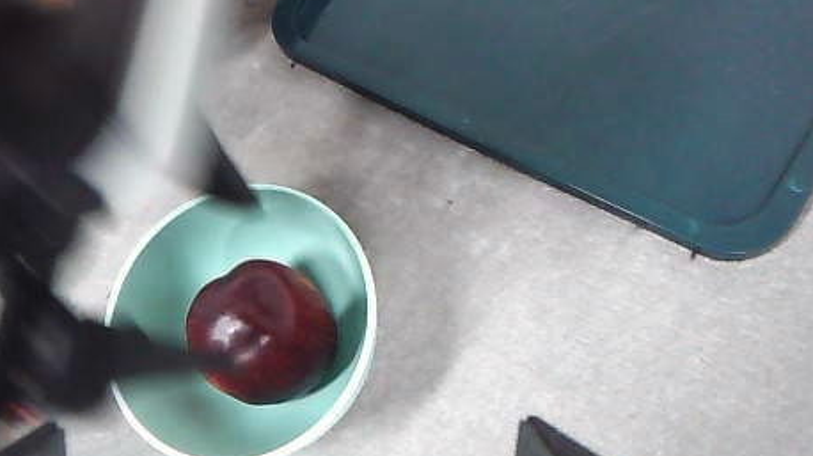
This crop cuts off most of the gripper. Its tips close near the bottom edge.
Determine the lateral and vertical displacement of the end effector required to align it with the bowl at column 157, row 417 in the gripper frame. left: 2.3 inches, then down: 4.6 inches
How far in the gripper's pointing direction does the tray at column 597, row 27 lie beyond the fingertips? 11.1 inches
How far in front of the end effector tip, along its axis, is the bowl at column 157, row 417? 7.4 inches
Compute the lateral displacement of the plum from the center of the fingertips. left: 0.5 inches
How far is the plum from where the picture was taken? 12.5 inches
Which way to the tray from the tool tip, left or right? right
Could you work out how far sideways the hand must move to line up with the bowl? left: 2.3 inches
